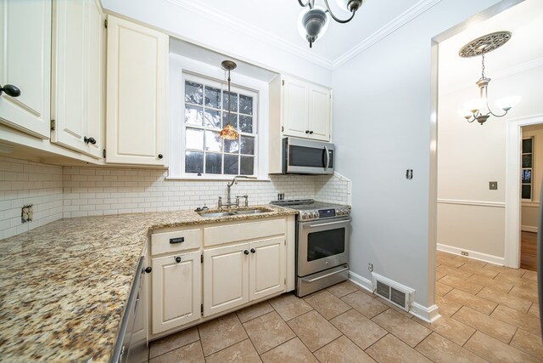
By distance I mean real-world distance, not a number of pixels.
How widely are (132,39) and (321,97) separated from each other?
6.84ft

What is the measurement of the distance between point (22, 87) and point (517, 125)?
4.73m

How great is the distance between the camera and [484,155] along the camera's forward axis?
301 cm

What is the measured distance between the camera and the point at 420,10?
1797mm

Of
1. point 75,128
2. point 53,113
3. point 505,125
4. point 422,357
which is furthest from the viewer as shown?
point 505,125

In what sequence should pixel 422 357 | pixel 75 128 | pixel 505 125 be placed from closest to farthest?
pixel 75 128
pixel 422 357
pixel 505 125

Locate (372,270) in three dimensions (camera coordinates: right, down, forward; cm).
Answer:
(114, 101, 222)

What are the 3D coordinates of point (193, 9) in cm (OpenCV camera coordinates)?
(-74, -161, 183)

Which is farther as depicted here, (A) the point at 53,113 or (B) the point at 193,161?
(B) the point at 193,161

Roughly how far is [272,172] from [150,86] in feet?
4.97

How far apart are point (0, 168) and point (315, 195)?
2.92m

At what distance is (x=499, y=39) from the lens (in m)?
2.07

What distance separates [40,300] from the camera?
514 mm

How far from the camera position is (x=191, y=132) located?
2.22 m

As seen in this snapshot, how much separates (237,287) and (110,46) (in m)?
2.21

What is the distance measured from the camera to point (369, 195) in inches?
89.5

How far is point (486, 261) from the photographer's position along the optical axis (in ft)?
9.68

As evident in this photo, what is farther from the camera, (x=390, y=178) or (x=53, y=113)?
(x=390, y=178)

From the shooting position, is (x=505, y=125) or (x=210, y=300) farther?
(x=505, y=125)

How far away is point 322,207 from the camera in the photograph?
2318 mm

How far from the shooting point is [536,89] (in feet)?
8.39

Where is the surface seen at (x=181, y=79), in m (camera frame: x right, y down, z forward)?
(-0.97, -1.11, 2.12)

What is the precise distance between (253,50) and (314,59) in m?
0.88
